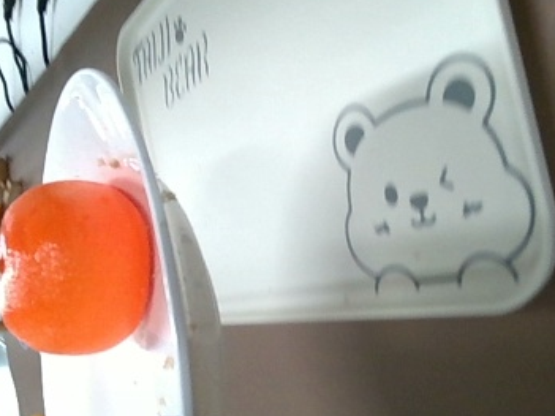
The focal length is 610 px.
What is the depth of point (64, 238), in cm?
21.5
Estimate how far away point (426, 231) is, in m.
0.294
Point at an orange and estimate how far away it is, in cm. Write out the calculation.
Pixel: (75, 236)
Edge pixels: (75, 181), (75, 353)
Size in the image = 353 - 181 = 172 px
Real size ≈ 6.5 cm
Distance from the camera = focal length · real size / size in the image = 610 · 6.5 / 172 = 23.1 cm
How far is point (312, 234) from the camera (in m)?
0.369
